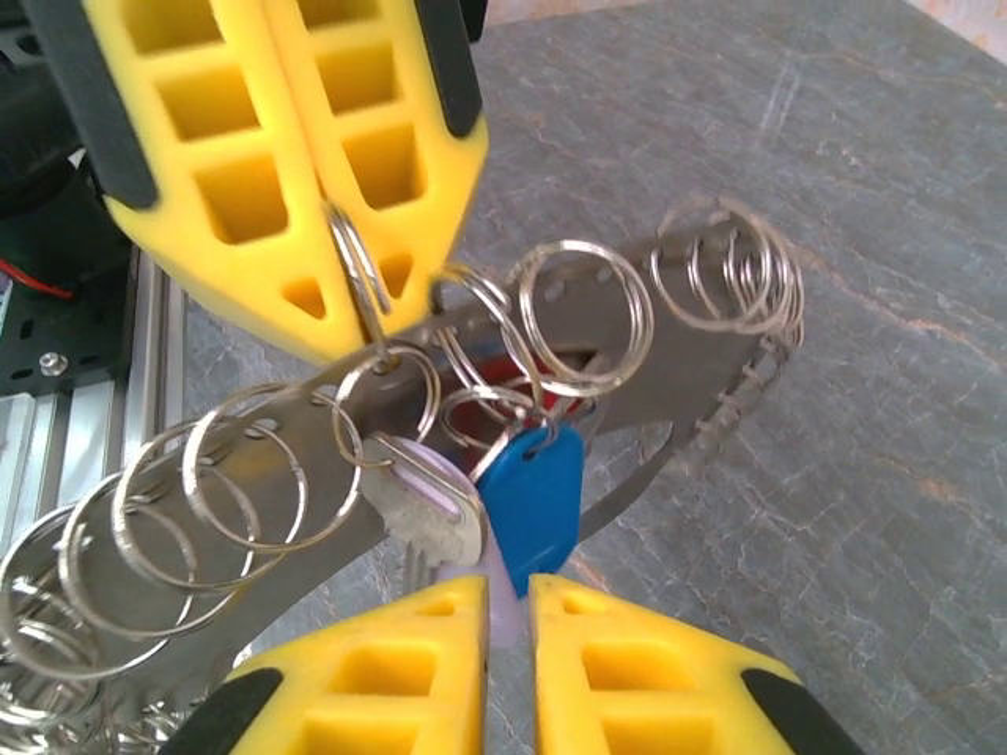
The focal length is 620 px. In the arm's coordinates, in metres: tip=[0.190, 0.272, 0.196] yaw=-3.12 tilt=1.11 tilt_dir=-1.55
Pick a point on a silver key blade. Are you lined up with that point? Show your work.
Silver key blade: pixel (417, 496)
Where the gripper would land if it went straight down: (513, 748)
Error right in the picture ≈ -0.016 m
Error up in the picture ≈ 0.016 m
Picture right, in the arm's axes = (cos(yaw), sin(yaw)) = (cos(-3.12), sin(-3.12)) = (-1.000, -0.022)
Picture up, in the arm's axes = (-sin(yaw), cos(yaw)) = (0.022, -1.000)
Move = error right × picture right + error up × picture up = -0.016 × (-1.000, -0.022) + 0.016 × (0.022, -1.000) = (0.016, -0.016) m
Target = tip + move = (0.190, 0.272) + (0.016, -0.016) = (0.206, 0.256) m
Distance to move = √(0.016² + (-0.016)²) = 0.023 m
Lined up (within 0.02 m)? 0.023 ≥ 0.02, so no
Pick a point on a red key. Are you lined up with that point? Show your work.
Red key: pixel (499, 373)
Where the gripper would land if it went straight down: (513, 748)
Error right in the picture ≈ -0.001 m
Error up in the picture ≈ 0.029 m
Picture right, in the arm's axes = (cos(yaw), sin(yaw)) = (cos(-3.12), sin(-3.12)) = (-1.000, -0.022)
Picture up, in the arm's axes = (-sin(yaw), cos(yaw)) = (0.022, -1.000)
Move = error right × picture right + error up × picture up = -0.001 × (-1.000, -0.022) + 0.029 × (0.022, -1.000) = (0.002, -0.029) m
Target = tip + move = (0.190, 0.272) + (0.002, -0.029) = (0.192, 0.243) m
Distance to move = √(0.002² + (-0.029)²) = 0.029 m
Lined up (within 0.02 m)? 0.029 ≥ 0.02, so no
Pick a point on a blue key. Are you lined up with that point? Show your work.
Blue key: pixel (531, 500)
Where the gripper would land if it went straight down: (513, 748)
Error right in the picture ≈ 0.003 m
Error up in the picture ≈ 0.019 m
Picture right, in the arm's axes = (cos(yaw), sin(yaw)) = (cos(-3.12), sin(-3.12)) = (-1.000, -0.022)
Picture up, in the arm's axes = (-sin(yaw), cos(yaw)) = (0.022, -1.000)
Move = error right × picture right + error up × picture up = 0.003 × (-1.000, -0.022) + 0.019 × (0.022, -1.000) = (-0.003, -0.019) m
Target = tip + move = (0.190, 0.272) + (-0.003, -0.019) = (0.187, 0.253) m
Distance to move = √((-0.003)² + (-0.019)²) = 0.019 m
Lined up (within 0.02 m)? 0.019 < 0.02, so yes
